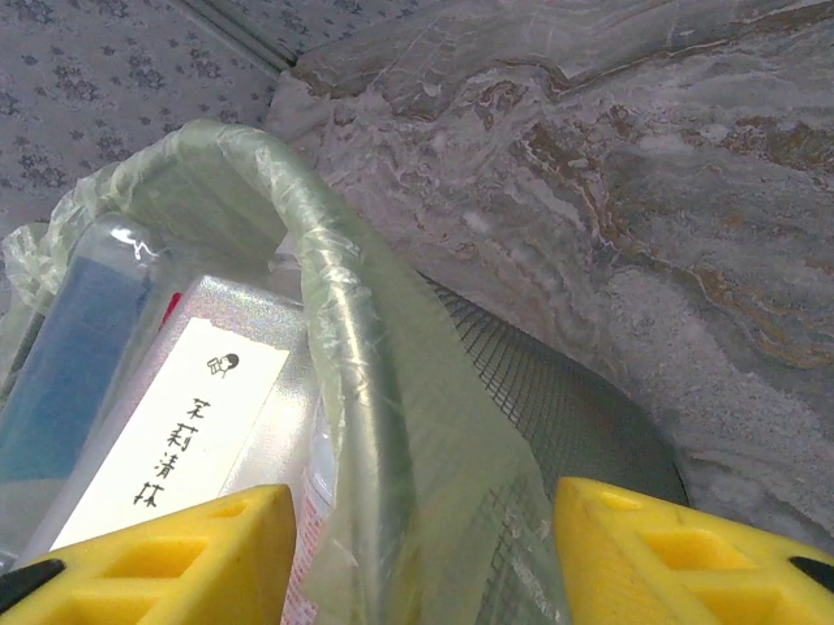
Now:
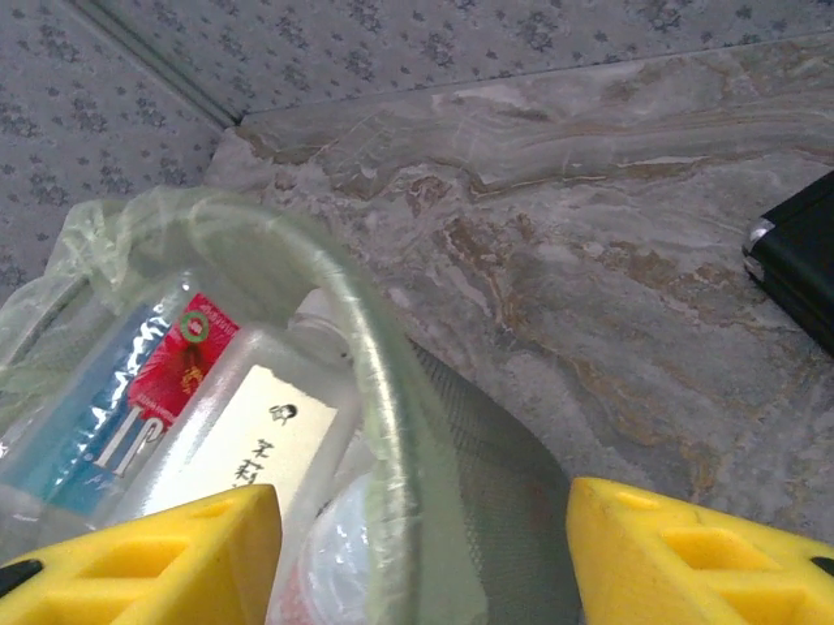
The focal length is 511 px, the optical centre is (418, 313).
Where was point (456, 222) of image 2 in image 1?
[536, 128]
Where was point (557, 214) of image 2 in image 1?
[662, 97]
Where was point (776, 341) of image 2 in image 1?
out of view
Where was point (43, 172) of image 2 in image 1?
[109, 135]
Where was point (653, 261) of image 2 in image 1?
[801, 134]
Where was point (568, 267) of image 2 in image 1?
[682, 160]
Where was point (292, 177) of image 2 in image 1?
[351, 110]
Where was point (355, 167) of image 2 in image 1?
[416, 86]
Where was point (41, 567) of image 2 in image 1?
on the gripper
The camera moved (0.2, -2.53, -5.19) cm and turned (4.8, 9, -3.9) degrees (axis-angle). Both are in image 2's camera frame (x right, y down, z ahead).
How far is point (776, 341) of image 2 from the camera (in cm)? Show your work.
Match in image 1: out of view, so can't triangulate
Depth by eye ≈ 33.2 cm
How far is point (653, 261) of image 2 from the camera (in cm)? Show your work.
Match in image 1: (801, 134)
Lens distortion: small
Corrected for the turn = (801, 134) rotated by (-4.8, -9, 3.9) degrees = (690, 216)
Shift in y = 216 − 261 = -45 px
Pixels from centre = 216 − 313 = -97 px
Depth = (focal length × move down − pixels from centre × move ahead) / shift = (511 × (-2.53) − (-97) × (-5.19)) / (-45) = (-1292.83 − 503.43) / (-45) = -1796.26 / (-45) = 39.9 cm
